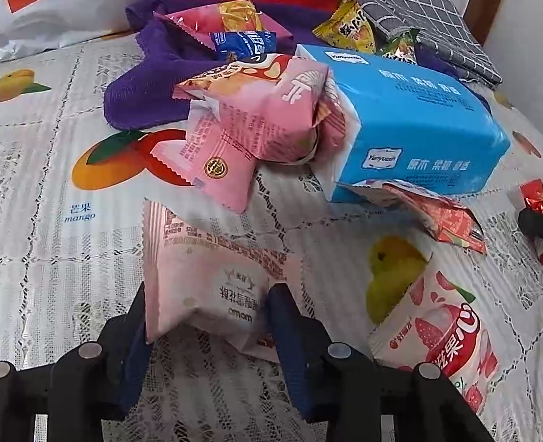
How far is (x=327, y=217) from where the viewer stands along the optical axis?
166 millimetres

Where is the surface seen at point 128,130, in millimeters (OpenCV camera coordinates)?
(-87, -57, 175)

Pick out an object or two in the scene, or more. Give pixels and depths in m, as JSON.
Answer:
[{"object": "pale pink snack packet", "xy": [214, 280], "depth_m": 0.104}]

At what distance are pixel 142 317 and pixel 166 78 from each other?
14.6 centimetres

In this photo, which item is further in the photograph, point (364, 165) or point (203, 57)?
point (203, 57)

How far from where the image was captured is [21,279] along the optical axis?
0.105 m

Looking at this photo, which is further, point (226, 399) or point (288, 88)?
point (288, 88)

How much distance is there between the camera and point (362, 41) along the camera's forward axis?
0.308 meters

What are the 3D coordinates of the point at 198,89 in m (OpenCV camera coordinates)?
(-0.035, -0.066, 0.144)

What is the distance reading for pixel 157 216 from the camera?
10.0 centimetres

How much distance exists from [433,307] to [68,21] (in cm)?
39.4

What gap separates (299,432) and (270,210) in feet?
0.345

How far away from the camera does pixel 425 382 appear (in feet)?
0.222

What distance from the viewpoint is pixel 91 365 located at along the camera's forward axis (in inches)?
2.48

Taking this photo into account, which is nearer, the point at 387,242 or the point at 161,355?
the point at 161,355

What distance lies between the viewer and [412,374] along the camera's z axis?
0.242 feet

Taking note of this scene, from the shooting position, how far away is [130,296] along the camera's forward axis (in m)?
0.116

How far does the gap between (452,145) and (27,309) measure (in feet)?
0.774
